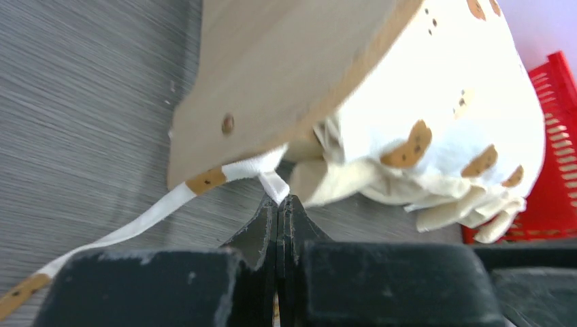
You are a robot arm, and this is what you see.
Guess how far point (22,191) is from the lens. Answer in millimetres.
Around 180 millimeters
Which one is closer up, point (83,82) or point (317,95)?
Point (317,95)
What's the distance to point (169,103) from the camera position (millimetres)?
Around 260 millimeters
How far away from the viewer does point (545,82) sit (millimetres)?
Around 572 millimeters
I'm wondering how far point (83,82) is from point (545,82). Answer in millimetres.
Around 755 millimeters
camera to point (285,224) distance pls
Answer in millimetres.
Around 101 millimeters
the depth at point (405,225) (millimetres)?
Around 480 millimeters
